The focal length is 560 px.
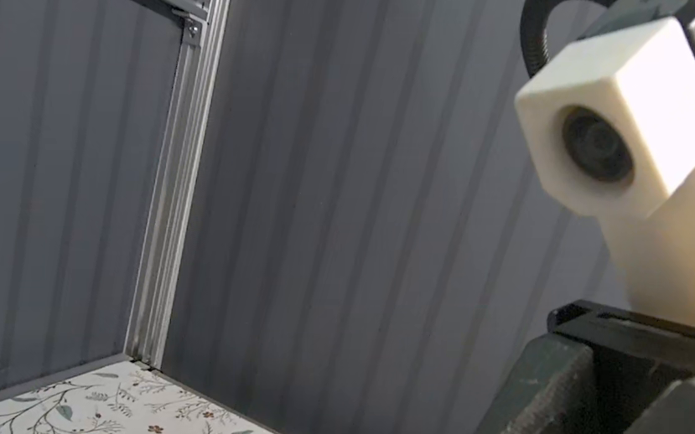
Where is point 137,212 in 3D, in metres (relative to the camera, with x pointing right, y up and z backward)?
(-0.278, -0.002, -0.816)

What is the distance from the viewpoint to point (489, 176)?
0.676 meters

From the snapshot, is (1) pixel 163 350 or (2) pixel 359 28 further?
(1) pixel 163 350

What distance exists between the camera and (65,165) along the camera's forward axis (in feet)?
2.307

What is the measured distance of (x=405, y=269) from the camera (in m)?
0.720

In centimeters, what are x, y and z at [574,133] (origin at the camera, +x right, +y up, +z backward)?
(5.1, 1.7, -12.4)

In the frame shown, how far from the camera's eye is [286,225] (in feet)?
2.581

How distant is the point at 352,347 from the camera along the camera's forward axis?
0.751m

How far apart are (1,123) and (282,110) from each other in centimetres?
30.4

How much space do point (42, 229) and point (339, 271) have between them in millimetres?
340

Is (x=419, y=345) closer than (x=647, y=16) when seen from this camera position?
No

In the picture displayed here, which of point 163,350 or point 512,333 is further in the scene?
point 163,350

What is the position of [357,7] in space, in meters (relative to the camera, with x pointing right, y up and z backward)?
(0.018, 0.231, -0.742)

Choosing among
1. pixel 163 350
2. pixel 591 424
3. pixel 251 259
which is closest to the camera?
pixel 591 424

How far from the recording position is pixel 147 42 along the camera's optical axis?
763 mm

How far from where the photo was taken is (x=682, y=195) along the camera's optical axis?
0.398 feet

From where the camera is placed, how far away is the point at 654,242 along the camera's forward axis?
0.137 meters

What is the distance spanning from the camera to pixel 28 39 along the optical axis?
631 millimetres

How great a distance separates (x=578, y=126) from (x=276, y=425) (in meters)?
0.759

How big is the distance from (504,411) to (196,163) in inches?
29.14

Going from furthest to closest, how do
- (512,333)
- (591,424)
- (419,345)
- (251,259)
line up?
(251,259) > (419,345) > (512,333) > (591,424)

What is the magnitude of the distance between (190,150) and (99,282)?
205mm

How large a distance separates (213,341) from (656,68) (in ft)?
2.626
